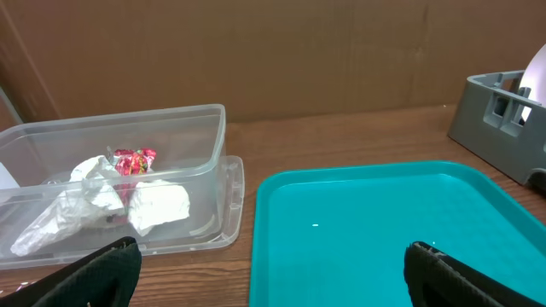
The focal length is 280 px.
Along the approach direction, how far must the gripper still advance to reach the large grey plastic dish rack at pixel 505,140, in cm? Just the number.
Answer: 28.2
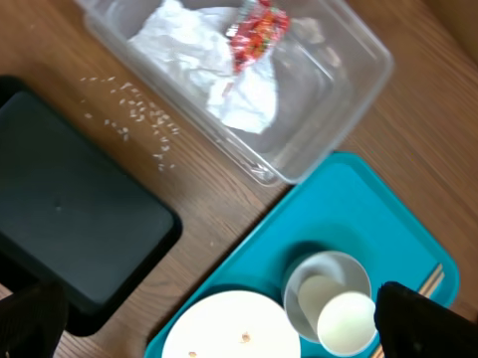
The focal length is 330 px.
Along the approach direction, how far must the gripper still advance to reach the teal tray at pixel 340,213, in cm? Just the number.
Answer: 32.4
